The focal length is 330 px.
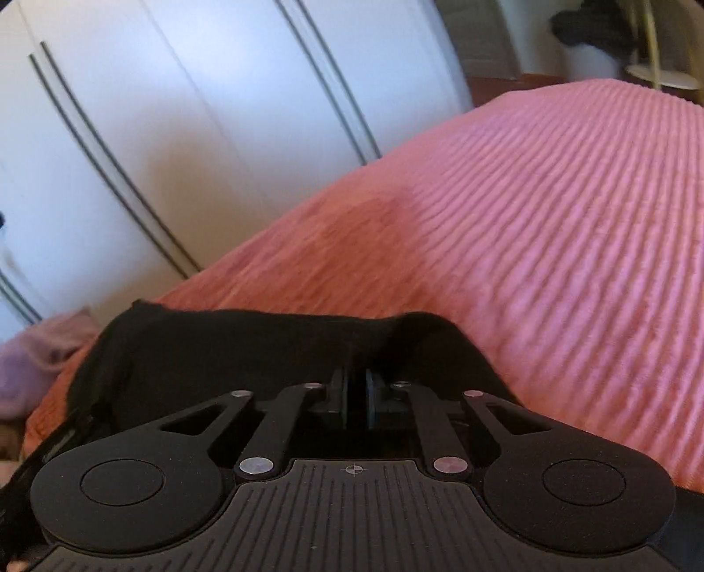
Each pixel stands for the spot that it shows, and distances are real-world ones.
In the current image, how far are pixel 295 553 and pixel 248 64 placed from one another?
1.253 metres

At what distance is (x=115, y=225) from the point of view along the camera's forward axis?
1.033 metres

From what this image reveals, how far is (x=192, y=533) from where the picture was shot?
3.8 cm

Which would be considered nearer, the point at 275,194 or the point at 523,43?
the point at 275,194

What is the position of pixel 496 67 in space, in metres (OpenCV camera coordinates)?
(1.197, -1.991, 2.117)

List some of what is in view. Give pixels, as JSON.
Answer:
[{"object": "black pants", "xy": [264, 348]}]

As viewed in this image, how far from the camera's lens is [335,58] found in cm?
94.8

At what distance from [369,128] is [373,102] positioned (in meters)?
0.106

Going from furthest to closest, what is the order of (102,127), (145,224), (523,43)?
(523,43), (145,224), (102,127)

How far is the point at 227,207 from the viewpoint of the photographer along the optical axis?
1.158 metres

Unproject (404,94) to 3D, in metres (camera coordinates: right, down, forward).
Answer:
(0.182, -0.790, 1.084)

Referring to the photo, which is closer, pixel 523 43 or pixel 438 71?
pixel 438 71

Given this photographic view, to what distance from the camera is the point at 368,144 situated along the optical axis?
1169 mm

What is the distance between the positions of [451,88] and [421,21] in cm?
31.3

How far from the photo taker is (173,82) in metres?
0.826

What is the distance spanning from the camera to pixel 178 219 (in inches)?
44.17

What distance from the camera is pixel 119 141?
0.867 meters

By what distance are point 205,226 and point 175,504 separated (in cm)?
130.6
